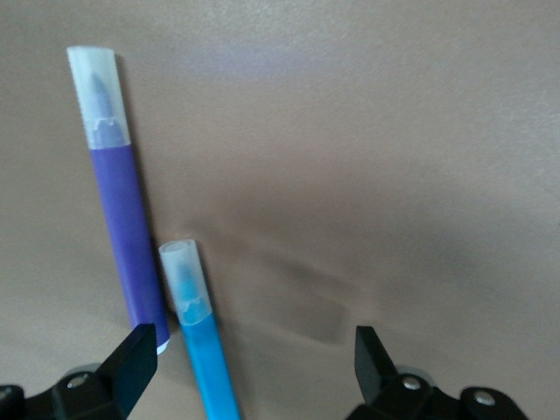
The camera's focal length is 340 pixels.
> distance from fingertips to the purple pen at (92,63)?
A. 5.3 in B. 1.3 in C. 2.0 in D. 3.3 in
A.
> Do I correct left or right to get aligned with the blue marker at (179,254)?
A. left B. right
A.
